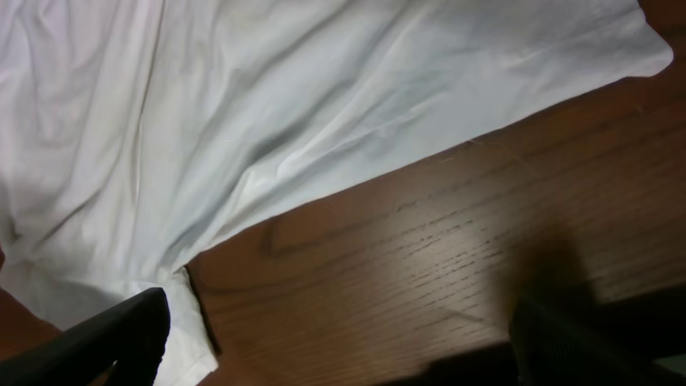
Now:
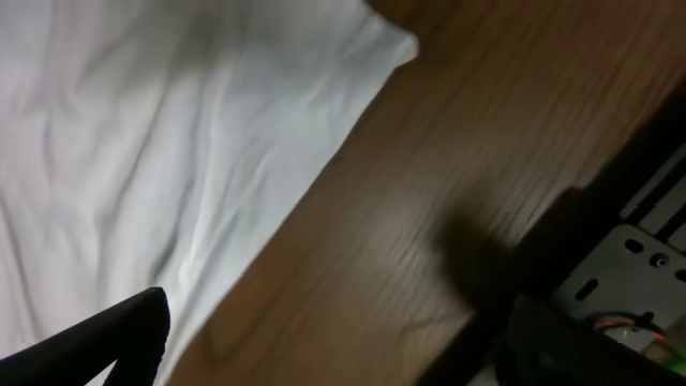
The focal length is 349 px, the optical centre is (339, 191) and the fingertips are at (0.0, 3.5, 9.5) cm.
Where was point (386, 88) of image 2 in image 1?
[598, 92]
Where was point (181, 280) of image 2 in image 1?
[281, 167]
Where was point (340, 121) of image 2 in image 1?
[528, 100]
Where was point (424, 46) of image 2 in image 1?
[668, 70]
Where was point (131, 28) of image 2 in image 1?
out of view
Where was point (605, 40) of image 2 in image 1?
out of view
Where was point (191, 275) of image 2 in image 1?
[293, 166]
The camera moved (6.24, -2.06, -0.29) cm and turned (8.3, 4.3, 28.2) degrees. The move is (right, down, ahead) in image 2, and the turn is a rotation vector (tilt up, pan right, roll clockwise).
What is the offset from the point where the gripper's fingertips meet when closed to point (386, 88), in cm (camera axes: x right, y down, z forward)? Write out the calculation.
Match in image 1: (598, 92)
Lens distortion: small
With the camera's turn undone = (598, 92) rotated by (-8.3, -4.3, -28.2) degrees = (491, 53)
Disparity in x = 491 - 386 = 105 px
Pixels from centre = 491 - 339 = 152 px
Depth = (focal length * move right - pixels from centre * move ahead) / disparity = (349 * 6.24 - 152 * (-0.29)) / 105 = (2177.76 - (-44.08)) / 105 = 2221.84 / 105 = 21.2 cm
Right of the camera = (x - centre x) * depth / focal length = (386 - 339) * 21.2 / 349 = 2.9 cm
Down from the camera = (y - centre y) * depth / focal length = (88 - 191) * 21.2 / 349 = -6.3 cm
Offset = (right, down, depth) - fingertips = (2.9, -6.3, 21.2) - (0.0, 3.5, 9.5) = (2.9, -9.8, 11.7) cm
Would closing now pinch that exact spot? no
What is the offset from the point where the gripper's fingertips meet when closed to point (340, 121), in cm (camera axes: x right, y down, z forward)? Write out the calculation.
Match in image 1: (528, 100)
Lens distortion: small
With the camera's turn undone = (528, 100) rotated by (-8.3, -4.3, -28.2) degrees = (441, 86)
Disparity in x = 441 - 340 = 101 px
Pixels from centre = 441 - 339 = 102 px
Depth = (focal length * move right - pixels from centre * move ahead) / disparity = (349 * 6.24 - 102 * (-0.29)) / 101 = (2177.76 - (-29.58)) / 101 = 2207.34 / 101 = 21.9 cm
Right of the camera = (x - centre x) * depth / focal length = (340 - 339) * 21.9 / 349 = 0.1 cm
Down from the camera = (y - centre y) * depth / focal length = (121 - 191) * 21.9 / 349 = -4.4 cm
Offset = (right, down, depth) - fingertips = (0.1, -4.4, 21.9) - (0.0, 3.5, 9.5) = (0.1, -7.9, 12.4) cm
Would closing now pinch that exact spot? no
